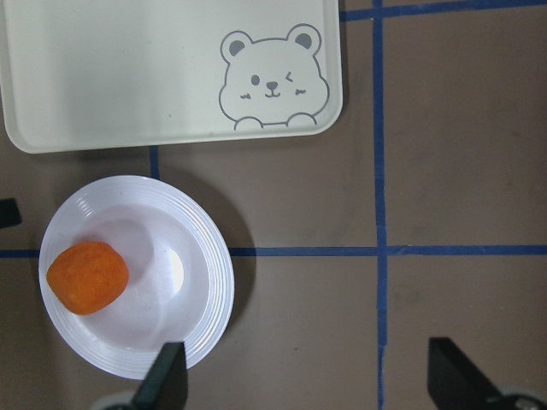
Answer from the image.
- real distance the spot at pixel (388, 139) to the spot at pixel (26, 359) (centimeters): 50.7
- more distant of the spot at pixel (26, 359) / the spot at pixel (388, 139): spot at pixel (26, 359)
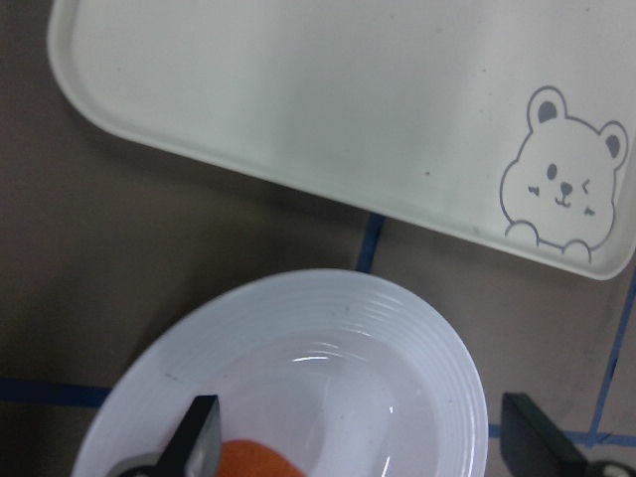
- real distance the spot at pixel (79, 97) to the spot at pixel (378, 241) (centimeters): 16.1
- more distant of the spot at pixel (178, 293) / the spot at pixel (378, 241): spot at pixel (378, 241)
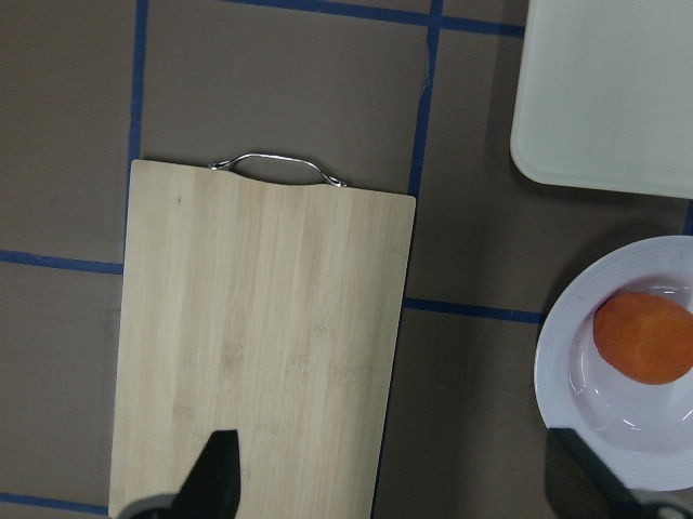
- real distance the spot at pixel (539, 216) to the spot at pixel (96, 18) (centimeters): 40.5
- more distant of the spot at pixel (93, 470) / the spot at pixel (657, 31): spot at pixel (93, 470)
